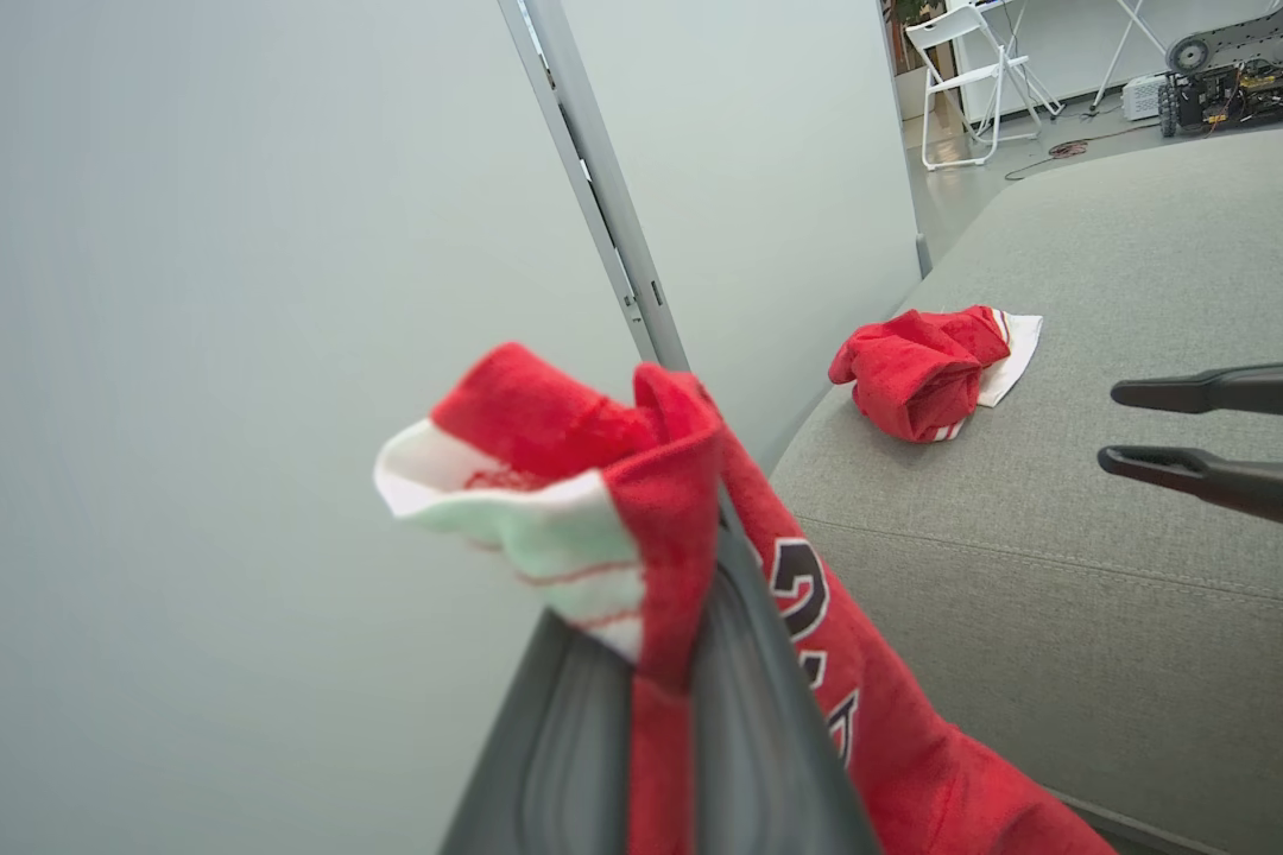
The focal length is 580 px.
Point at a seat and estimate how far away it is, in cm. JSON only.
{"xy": [929, 33], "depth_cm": 270.0}
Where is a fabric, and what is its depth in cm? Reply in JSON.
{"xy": [1150, 639], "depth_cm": 34.0}
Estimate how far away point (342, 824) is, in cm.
50.4
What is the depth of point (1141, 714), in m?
0.35
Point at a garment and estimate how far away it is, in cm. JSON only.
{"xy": [934, 363], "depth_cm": 43.8}
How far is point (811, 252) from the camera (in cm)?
107.1
